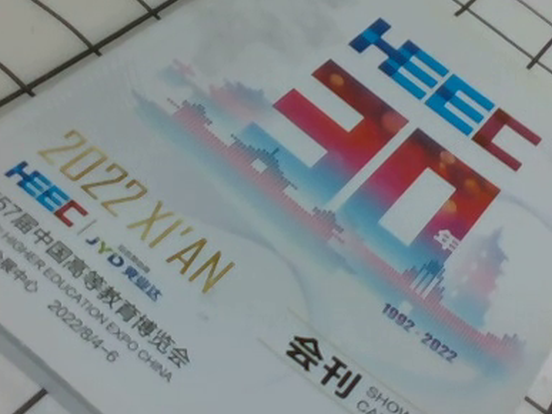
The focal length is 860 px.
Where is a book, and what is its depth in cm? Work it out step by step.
Location: (294, 241)
Opposite edges: (100, 58), (512, 413)
Size in pixels = √((512 − 100)² + (413 − 58)²) = 544 px
True size ≈ 21.3 cm
Depth = focal length × true size / size in pixels = 860 × 21.3 / 544 = 33.7 cm
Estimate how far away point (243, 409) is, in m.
0.286
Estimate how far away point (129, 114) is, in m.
0.340
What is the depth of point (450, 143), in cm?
39.4
